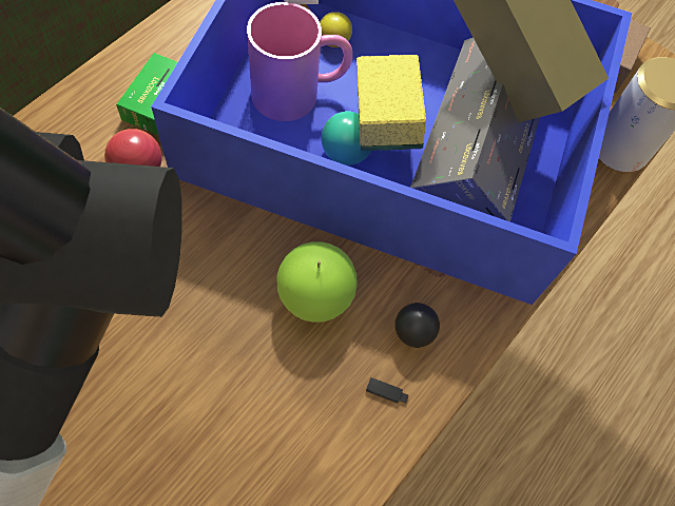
Prompt: What's the distance from my viewpoint to the plug near x=386, y=391? Answer in a sentence.
Response: Relative to the camera, the plug near x=386, y=391 sits at a depth of 25.9 inches.

Prompt: How far does the box near x=476, y=141 lie from the point of view of this shot? Answer in a sentence.
Response: The camera sees the box near x=476, y=141 at a depth of 26.5 inches.

Prompt: Which is the closer of the two, the mug near x=290, y=76 or point x=570, y=250? Answer in a sentence.
Response: Between the mug near x=290, y=76 and point x=570, y=250, the one closer to the camera is point x=570, y=250.

Prompt: Is point x=643, y=189 nearer to the camera than point x=136, y=343, or the other way round? Answer in a sentence.
Response: Of point x=136, y=343 and point x=643, y=189, nearest the camera position is point x=136, y=343.

Prompt: How much distance separates the camera from point x=590, y=255? Answer in a sentence.
Response: The range from the camera to point x=590, y=255 is 60.1 inches.

